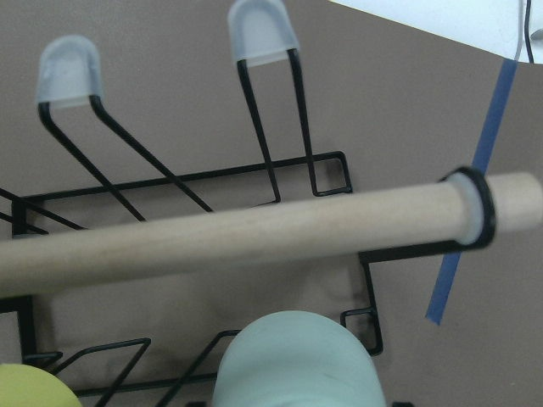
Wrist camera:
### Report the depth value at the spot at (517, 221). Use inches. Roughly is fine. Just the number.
4

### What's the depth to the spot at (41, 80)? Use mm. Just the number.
124

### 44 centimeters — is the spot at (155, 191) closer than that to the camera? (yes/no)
Yes

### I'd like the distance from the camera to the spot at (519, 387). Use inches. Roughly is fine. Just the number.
10

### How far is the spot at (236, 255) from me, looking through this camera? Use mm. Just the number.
91

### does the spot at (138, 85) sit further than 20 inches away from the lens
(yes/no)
No

